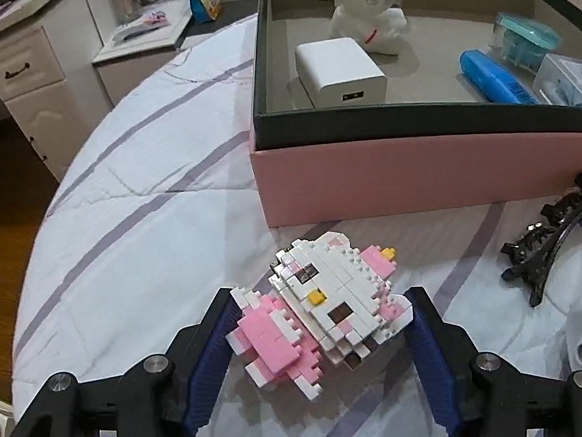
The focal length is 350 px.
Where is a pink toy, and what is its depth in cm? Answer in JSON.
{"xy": [331, 303], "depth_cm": 9.5}
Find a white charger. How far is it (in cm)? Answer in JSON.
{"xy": [337, 72], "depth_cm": 17.4}
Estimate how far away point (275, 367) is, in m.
0.09
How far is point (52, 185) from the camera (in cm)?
111.3
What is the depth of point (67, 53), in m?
0.71
